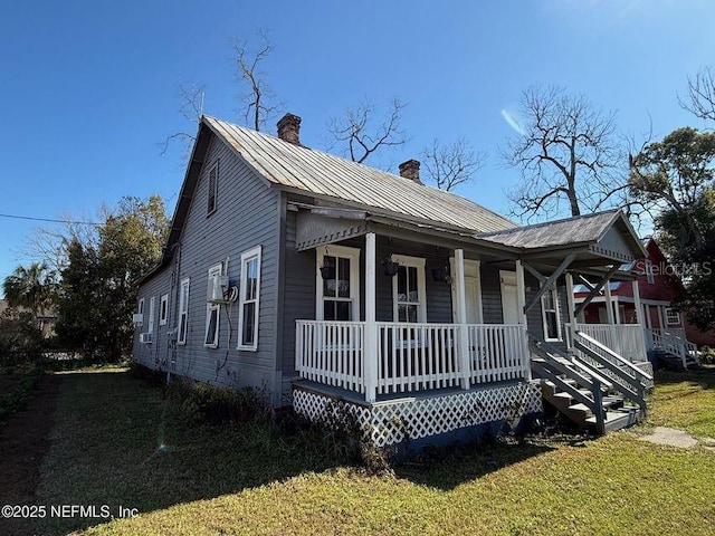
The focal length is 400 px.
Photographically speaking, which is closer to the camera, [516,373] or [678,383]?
[516,373]

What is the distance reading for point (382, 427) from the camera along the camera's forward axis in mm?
5262

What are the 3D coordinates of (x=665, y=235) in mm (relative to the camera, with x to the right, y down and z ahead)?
(19609, -2100, 25391)

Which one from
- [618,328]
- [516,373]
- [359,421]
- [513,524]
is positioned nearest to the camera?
[513,524]

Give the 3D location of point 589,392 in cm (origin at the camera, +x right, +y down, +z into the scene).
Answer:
(466, 251, 802)

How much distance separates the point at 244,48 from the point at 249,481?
21740 millimetres

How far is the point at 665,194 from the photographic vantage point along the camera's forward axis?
75.2 ft

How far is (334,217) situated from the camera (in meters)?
6.09

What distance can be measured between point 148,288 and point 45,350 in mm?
9045

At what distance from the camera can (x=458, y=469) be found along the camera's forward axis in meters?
5.09

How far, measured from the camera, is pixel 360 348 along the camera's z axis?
255 inches

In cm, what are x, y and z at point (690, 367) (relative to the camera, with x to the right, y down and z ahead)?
(1565, 469, 1870)

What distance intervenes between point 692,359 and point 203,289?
22.3 metres

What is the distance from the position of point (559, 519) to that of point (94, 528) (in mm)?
4205

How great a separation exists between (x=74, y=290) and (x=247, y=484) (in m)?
22.1

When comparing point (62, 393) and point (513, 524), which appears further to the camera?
point (62, 393)

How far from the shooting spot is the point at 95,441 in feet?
20.5

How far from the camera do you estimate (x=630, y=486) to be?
178 inches

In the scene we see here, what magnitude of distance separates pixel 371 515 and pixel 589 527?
1971 mm

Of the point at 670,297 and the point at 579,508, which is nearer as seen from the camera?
the point at 579,508

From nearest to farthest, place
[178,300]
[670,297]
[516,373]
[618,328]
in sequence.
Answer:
[516,373] → [618,328] → [178,300] → [670,297]

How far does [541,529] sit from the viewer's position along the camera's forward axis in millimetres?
3551

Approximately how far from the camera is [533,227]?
8.71 meters
